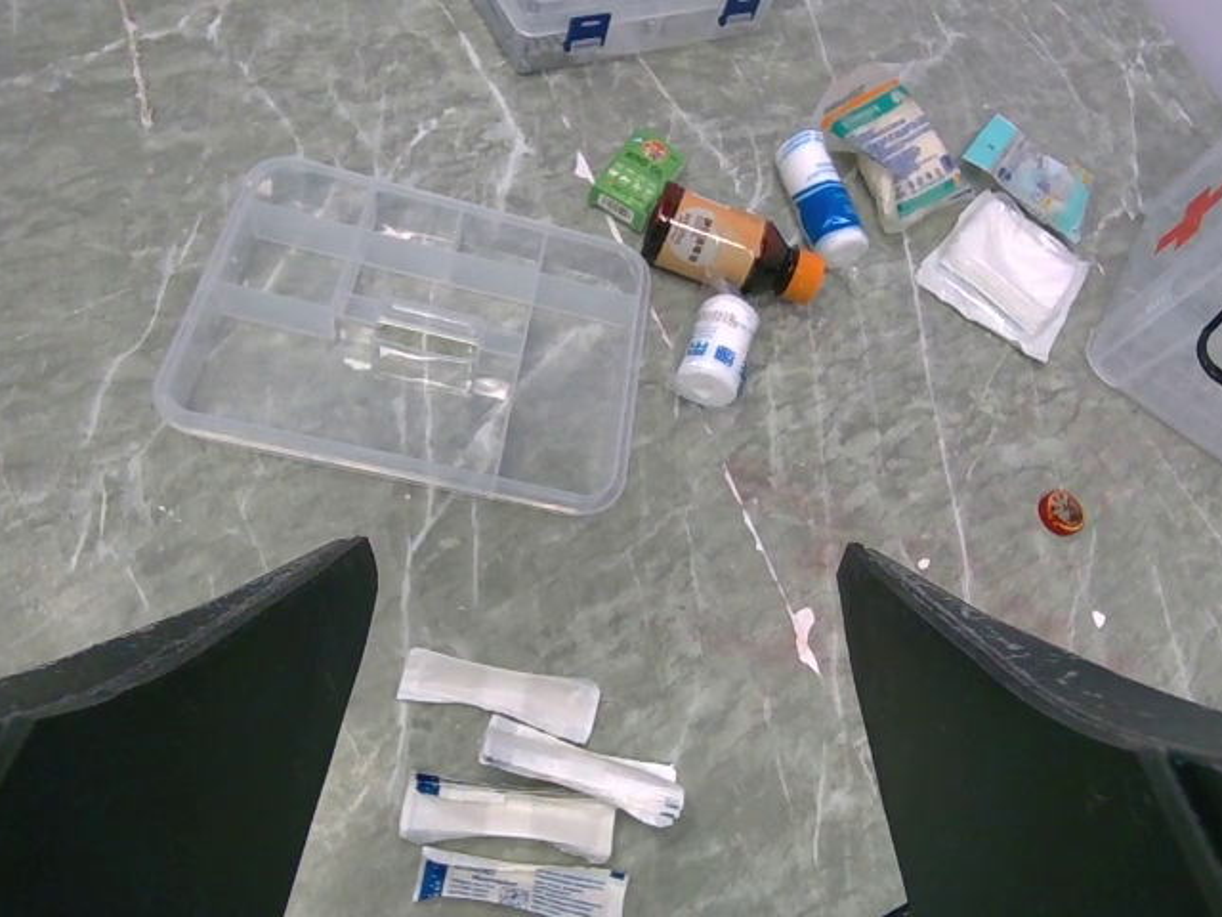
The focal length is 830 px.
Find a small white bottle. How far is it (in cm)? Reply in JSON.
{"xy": [709, 373], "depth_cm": 41.4}
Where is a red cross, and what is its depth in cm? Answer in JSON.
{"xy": [1188, 228], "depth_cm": 49.4}
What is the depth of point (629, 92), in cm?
52.6
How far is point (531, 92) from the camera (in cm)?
50.4
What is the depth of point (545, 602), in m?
0.373
